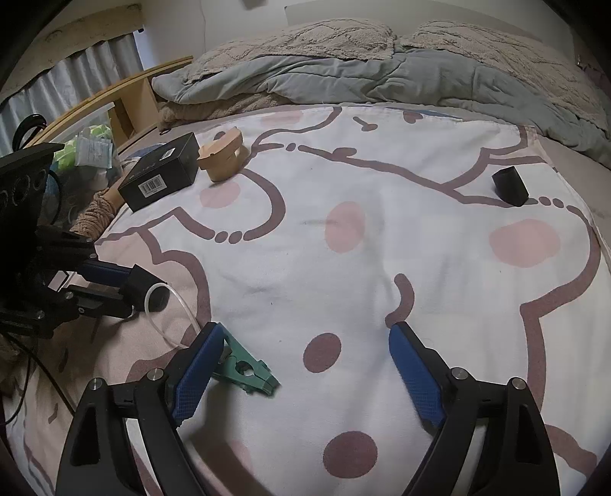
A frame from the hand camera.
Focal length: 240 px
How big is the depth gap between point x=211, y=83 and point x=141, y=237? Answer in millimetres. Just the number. 304
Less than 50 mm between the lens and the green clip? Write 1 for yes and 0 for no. 0
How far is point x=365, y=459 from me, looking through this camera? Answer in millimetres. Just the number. 64
